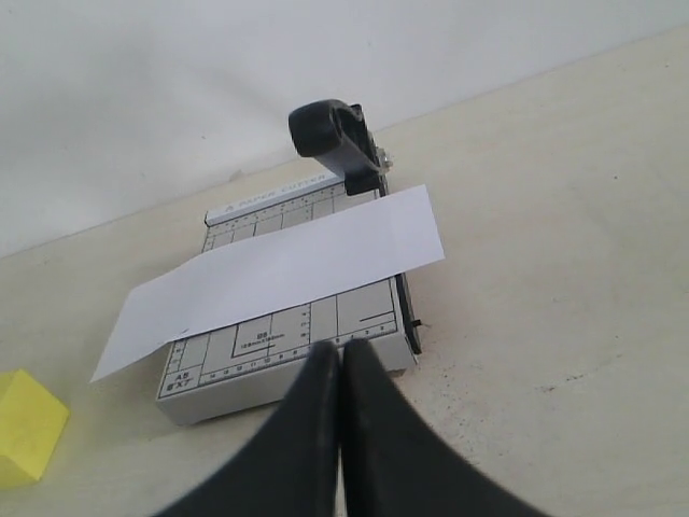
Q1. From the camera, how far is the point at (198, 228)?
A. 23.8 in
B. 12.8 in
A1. A.

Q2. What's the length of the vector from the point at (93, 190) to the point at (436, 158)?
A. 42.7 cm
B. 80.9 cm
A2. A.

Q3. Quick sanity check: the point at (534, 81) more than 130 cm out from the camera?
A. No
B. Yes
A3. A.

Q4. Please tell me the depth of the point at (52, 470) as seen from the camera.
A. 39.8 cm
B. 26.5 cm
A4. A.

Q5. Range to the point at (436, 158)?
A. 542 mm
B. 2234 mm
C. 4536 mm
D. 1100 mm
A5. A.

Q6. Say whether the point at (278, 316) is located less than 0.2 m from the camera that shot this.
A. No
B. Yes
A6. A.

